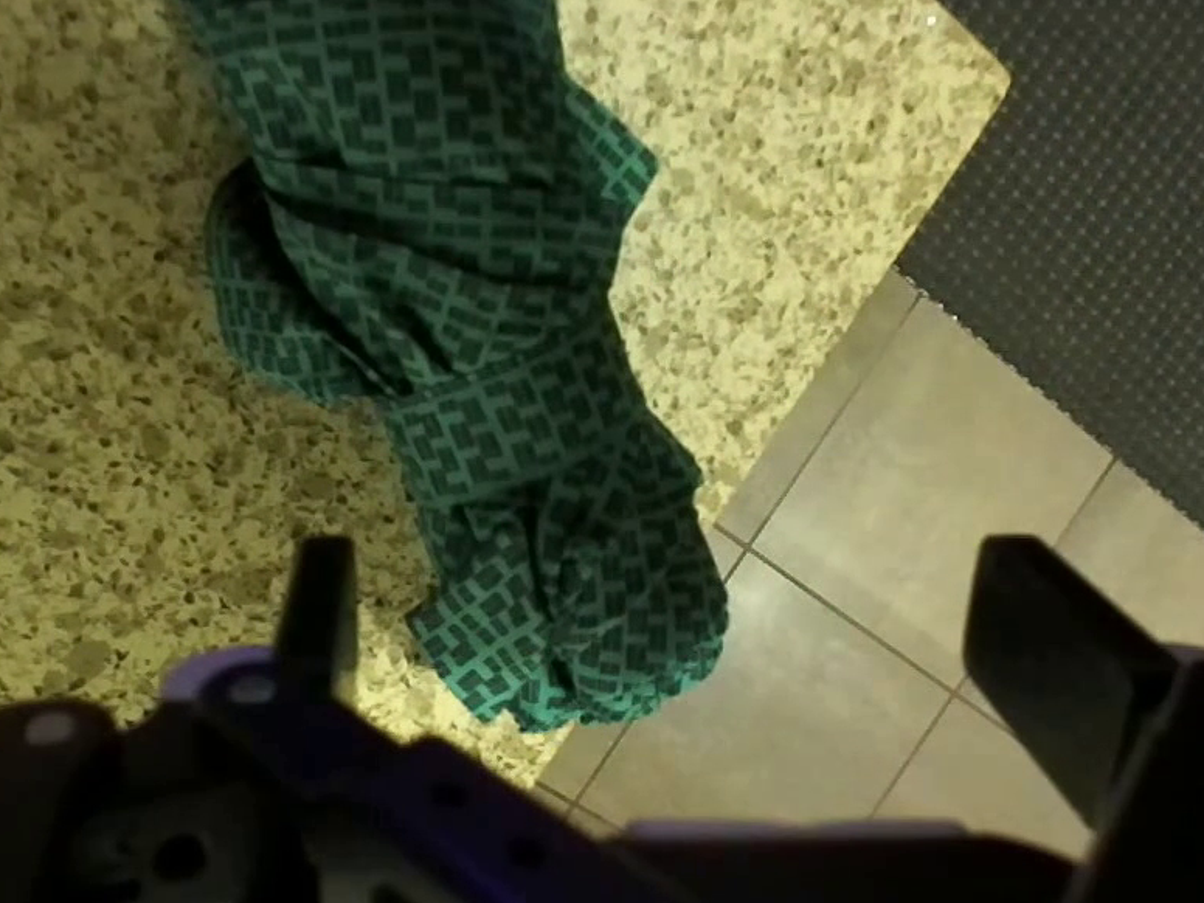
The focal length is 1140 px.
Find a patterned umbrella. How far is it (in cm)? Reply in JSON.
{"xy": [421, 214], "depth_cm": 21.1}
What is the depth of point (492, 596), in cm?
22.9
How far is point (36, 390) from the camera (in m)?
0.254
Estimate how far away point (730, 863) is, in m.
0.093
